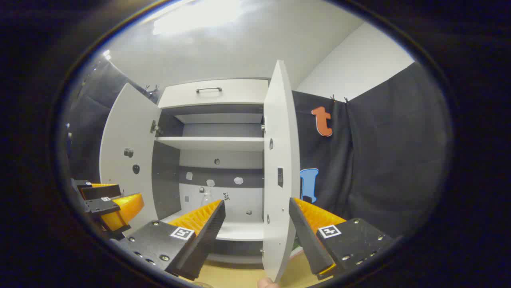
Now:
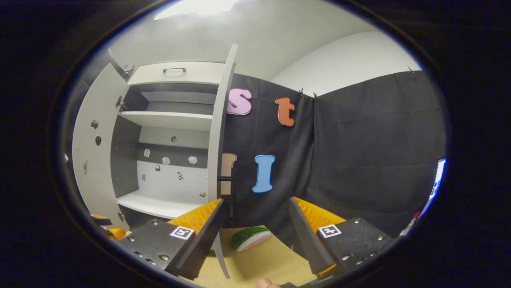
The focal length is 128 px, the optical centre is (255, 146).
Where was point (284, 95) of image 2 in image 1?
[318, 104]
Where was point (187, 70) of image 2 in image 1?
[223, 89]
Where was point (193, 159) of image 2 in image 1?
[239, 180]
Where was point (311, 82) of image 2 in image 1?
[339, 86]
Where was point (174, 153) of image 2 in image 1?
[218, 175]
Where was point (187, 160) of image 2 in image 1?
[233, 181]
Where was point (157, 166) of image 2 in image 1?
[201, 188]
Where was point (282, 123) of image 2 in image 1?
[321, 133]
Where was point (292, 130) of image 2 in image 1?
[332, 140]
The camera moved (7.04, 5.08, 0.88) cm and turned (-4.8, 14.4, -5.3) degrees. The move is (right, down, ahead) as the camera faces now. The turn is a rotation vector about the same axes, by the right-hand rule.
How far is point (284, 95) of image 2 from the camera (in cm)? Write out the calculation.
Match in image 1: (318, 104)
Lens distortion: too large to triangulate
Depth ≈ 101.1 cm
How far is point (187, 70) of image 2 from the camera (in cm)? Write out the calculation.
Match in image 1: (223, 89)
Lens distortion: too large to triangulate
Depth ≈ 40.8 cm
